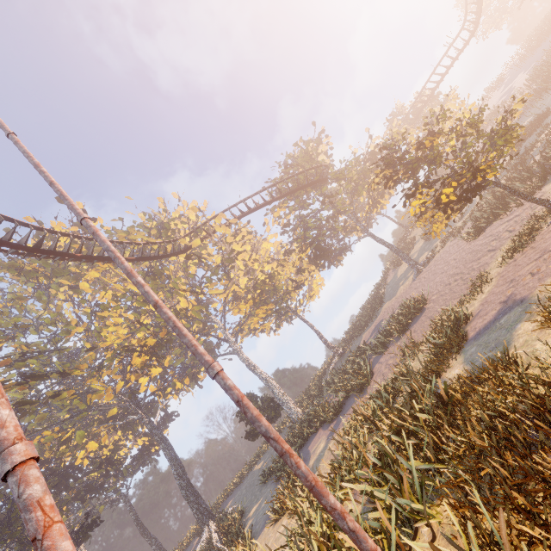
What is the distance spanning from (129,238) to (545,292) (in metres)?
32.7

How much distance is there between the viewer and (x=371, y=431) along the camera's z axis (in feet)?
37.6

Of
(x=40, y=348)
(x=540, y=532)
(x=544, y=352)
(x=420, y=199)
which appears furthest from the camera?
(x=40, y=348)

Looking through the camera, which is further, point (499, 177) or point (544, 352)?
point (499, 177)

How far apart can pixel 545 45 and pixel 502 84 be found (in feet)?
31.7

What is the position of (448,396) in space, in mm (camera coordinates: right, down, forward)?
(4275, 2981, 6789)

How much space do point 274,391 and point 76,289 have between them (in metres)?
27.4

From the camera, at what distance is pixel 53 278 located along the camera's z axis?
3319 centimetres

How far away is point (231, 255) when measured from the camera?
103 feet

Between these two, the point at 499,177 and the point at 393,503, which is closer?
the point at 393,503

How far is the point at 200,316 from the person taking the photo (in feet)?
93.7

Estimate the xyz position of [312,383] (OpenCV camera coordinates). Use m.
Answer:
(5.09, 15.04, 38.34)

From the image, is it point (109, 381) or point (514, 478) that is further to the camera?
point (109, 381)

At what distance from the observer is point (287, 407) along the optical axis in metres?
28.6

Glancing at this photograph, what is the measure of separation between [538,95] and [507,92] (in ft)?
53.1

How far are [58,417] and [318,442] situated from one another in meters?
40.7

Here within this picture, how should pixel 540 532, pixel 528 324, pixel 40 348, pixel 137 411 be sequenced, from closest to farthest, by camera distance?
pixel 540 532 < pixel 528 324 < pixel 40 348 < pixel 137 411

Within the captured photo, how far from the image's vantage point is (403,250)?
132ft

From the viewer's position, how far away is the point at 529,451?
12.4 ft

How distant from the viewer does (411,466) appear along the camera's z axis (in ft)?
15.9

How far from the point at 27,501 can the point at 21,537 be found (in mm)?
38182

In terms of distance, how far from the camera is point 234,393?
356cm

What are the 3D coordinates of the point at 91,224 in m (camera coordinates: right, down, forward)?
(-3.43, -0.96, 5.15)
